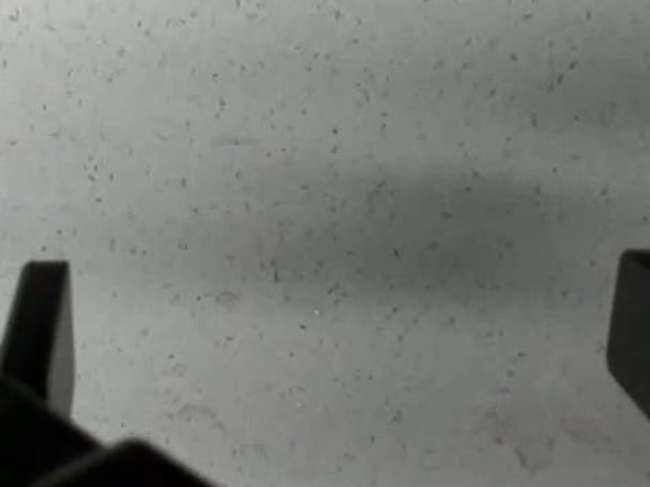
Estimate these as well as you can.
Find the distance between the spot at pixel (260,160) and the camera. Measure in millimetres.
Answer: Depth: 405 mm.
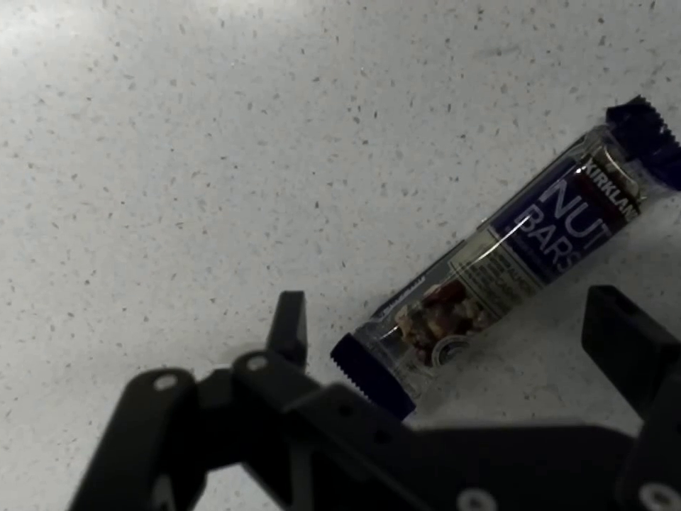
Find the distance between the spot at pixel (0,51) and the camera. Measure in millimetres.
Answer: Depth: 231 mm.
